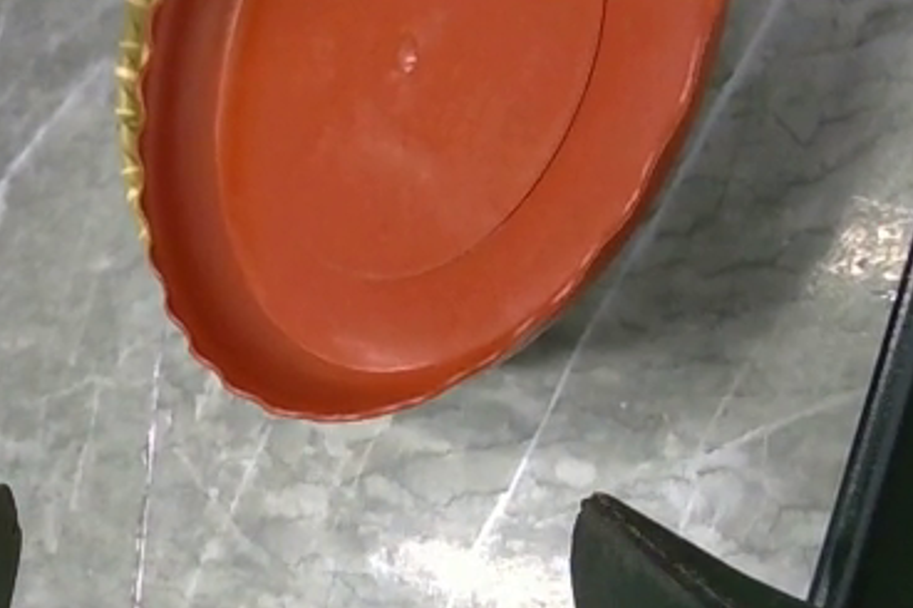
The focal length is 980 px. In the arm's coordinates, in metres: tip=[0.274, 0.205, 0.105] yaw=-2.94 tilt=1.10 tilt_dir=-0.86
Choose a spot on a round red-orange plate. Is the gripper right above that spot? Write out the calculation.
Round red-orange plate: pixel (415, 78)
Going straight down, the gripper lands at: (599, 483)
Gap right in the picture ≈ -0.037 m
Gap up in the picture ≈ 0.096 m
Picture right, in the arm's axes = (cos(yaw), sin(yaw)) = (cos(-2.94), sin(-2.94)) = (-0.980, -0.200)
Picture up, in the arm's axes = (-sin(yaw), cos(yaw)) = (0.200, -0.980)
Move = gap right * picture right + gap up * picture up = -0.037 * (-0.980, -0.200) + 0.096 * (0.200, -0.980) = (0.055, -0.087) m
New position = tip + move = (0.274, 0.205) + (0.055, -0.087) = (0.329, 0.118) m
Length of the move = sqrt(0.055^2 + (-0.087)^2) = 0.103 m
Lined up (within 0.02 m)? 0.103 >= 0.02, so no
